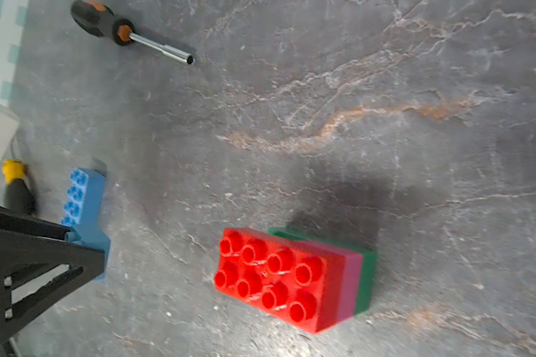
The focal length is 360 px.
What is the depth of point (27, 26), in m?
0.576
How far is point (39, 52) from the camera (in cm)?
53.8
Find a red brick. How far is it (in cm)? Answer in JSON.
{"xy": [276, 277], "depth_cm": 17.5}
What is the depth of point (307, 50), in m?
0.242
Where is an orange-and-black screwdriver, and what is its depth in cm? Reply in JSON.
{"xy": [124, 31], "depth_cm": 36.0}
